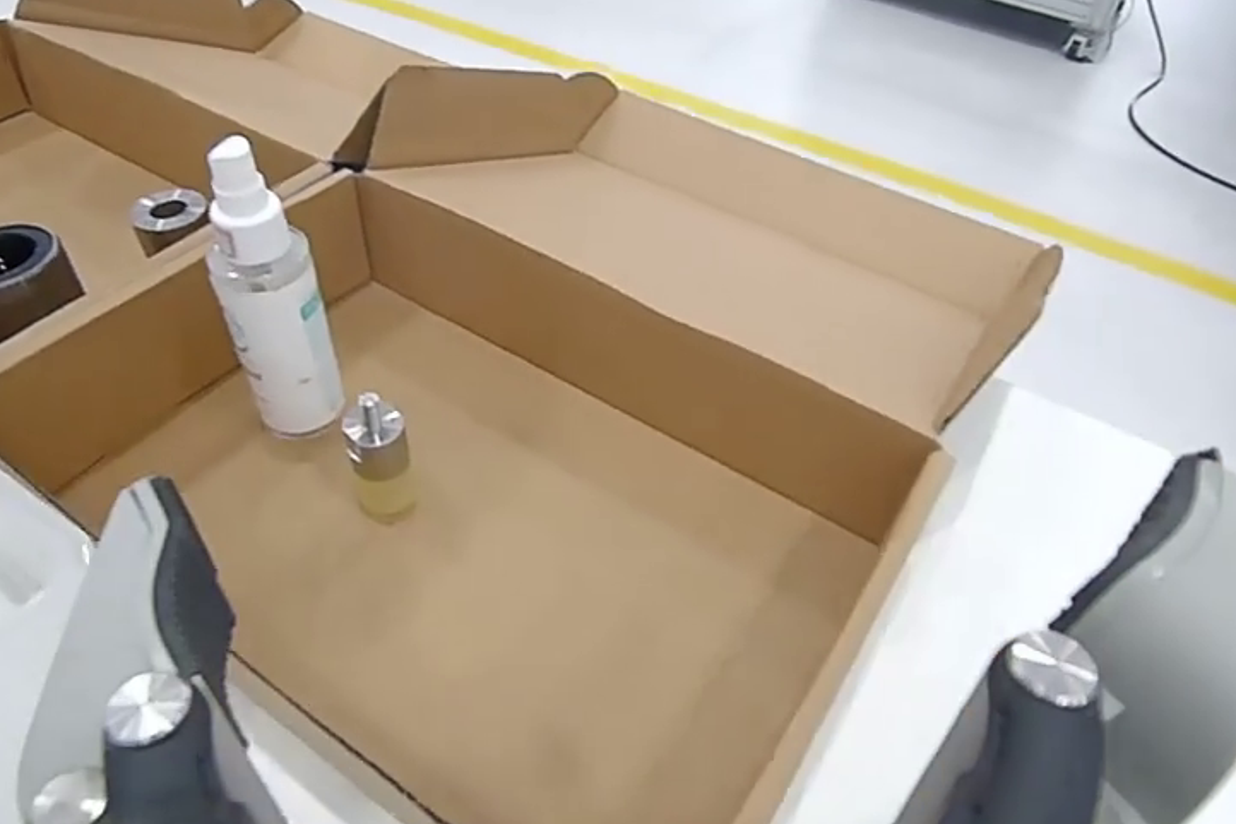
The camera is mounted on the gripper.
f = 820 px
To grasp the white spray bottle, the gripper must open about 41 mm.
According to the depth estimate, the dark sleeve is 346 mm from the camera.
